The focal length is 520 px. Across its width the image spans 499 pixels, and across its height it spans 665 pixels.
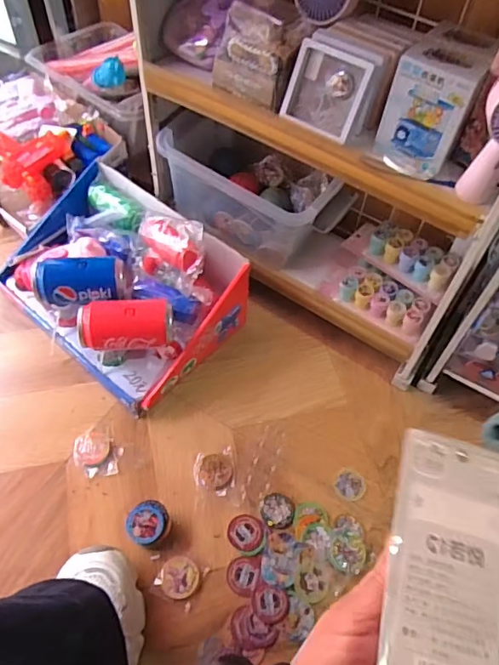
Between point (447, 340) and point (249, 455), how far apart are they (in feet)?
1.025

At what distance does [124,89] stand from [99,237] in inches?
13.72

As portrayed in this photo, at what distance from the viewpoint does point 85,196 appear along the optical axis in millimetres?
843

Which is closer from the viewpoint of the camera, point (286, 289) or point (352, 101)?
point (352, 101)

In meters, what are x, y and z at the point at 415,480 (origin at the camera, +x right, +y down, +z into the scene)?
(0.105, 0.094, 0.325)

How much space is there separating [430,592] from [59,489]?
0.528 metres

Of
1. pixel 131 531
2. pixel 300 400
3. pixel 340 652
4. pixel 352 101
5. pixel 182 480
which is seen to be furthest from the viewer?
pixel 300 400

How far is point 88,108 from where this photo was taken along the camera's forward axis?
922 mm

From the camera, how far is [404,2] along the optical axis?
0.584m

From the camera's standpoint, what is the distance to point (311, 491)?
27.53 inches

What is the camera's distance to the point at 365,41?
0.561 m

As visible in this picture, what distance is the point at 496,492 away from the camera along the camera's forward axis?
330 millimetres

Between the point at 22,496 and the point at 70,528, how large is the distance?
78 millimetres

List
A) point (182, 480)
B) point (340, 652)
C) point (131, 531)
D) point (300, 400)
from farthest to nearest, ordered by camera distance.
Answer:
point (300, 400) > point (182, 480) > point (131, 531) > point (340, 652)

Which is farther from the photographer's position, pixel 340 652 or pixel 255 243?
pixel 255 243

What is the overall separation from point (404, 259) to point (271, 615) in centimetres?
50.5

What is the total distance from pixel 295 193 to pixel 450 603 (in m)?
0.610

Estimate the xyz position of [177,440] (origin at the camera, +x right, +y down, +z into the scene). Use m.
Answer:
(-0.102, 0.152, 0.729)

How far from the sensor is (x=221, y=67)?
60.9 cm

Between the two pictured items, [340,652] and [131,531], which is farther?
[131,531]

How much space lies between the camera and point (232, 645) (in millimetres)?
596

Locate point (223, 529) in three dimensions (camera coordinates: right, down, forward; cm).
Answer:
(-3.3, 25.3, 66.2)

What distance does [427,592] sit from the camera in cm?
29.8
